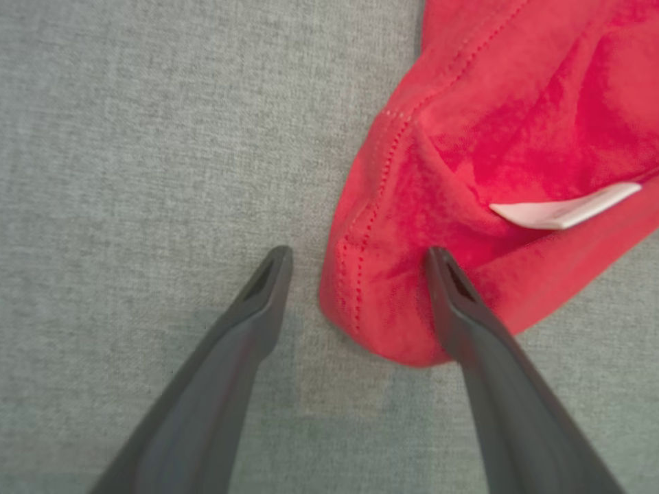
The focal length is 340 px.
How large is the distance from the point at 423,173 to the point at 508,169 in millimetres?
35

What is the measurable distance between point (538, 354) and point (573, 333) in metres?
0.017

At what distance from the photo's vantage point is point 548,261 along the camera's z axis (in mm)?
91

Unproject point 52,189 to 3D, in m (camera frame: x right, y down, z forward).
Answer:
(-0.078, -0.016, 0.095)

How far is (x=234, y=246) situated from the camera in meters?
0.101

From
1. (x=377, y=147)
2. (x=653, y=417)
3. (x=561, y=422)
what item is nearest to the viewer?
(x=561, y=422)

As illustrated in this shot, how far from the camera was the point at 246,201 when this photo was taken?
0.103 m

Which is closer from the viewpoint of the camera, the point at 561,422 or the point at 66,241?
the point at 561,422

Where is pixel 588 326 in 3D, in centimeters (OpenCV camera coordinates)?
(9.5, 2.9, 11.7)

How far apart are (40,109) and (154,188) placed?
0.040m

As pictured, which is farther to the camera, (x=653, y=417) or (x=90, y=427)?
(x=653, y=417)

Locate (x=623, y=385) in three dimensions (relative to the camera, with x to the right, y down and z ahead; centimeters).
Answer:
(11.1, 5.2, 11.8)

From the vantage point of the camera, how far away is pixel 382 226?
0.306 feet

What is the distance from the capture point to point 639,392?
11.9 centimetres

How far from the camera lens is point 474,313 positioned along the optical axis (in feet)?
0.244

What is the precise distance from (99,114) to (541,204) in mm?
136

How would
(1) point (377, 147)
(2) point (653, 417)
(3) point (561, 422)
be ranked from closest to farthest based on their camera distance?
(3) point (561, 422) < (1) point (377, 147) < (2) point (653, 417)

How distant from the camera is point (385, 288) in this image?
96 millimetres

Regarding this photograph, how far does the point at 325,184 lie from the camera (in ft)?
0.349

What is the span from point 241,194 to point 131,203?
3.1 centimetres

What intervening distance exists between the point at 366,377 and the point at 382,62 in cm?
10.5

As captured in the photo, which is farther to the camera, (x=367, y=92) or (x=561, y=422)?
(x=367, y=92)

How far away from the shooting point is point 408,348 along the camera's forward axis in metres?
0.094
